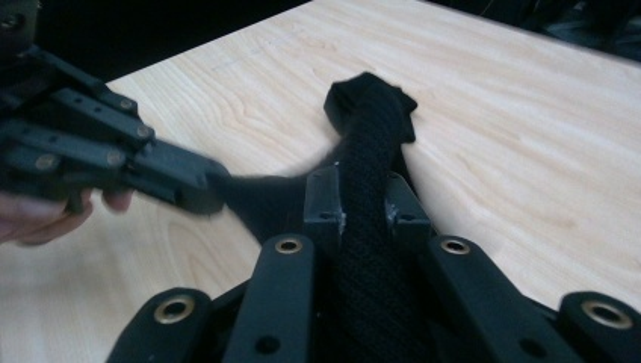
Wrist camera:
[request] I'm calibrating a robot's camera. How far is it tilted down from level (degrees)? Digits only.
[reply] 48
